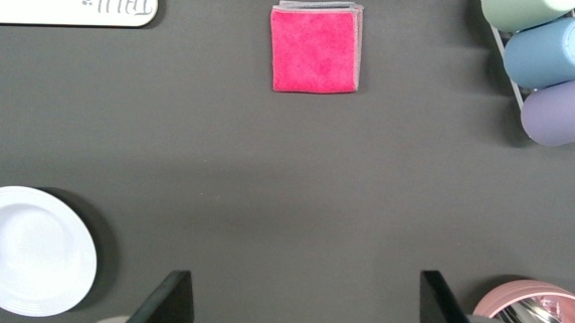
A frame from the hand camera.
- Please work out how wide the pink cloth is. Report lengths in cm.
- 12.3 cm
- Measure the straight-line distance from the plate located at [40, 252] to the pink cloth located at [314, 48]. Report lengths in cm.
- 55.5 cm
